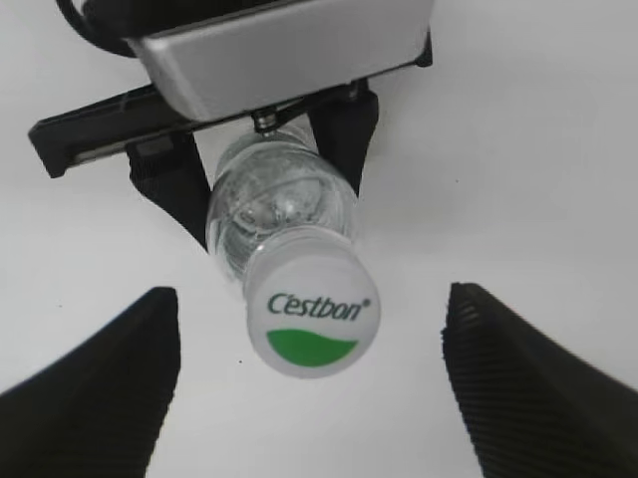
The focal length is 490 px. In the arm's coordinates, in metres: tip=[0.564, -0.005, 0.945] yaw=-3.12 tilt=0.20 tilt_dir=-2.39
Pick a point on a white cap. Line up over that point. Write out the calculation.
White cap: pixel (311, 315)
Spot straight below the gripper: (316, 323)
Error right in the image ≈ -0.003 m
Error up in the image ≈ 0.006 m
Image right, in the arm's axes = (cos(yaw), sin(yaw)) = (cos(-3.12), sin(-3.12)) = (-1.000, -0.022)
Image up, in the arm's axes = (-sin(yaw), cos(yaw)) = (0.022, -1.000)
Move = error right × image right + error up × image up = -0.003 × (-1.000, -0.022) + 0.006 × (0.022, -1.000) = (0.003, -0.006) m
Target = tip + move = (0.564, -0.005) + (0.003, -0.006) = (0.567, -0.011) m
Length of the move = √(0.003² + (-0.006)²) = 0.007 m
Lined up to begin with (within 0.02 m)? 0.007 < 0.02, so yes
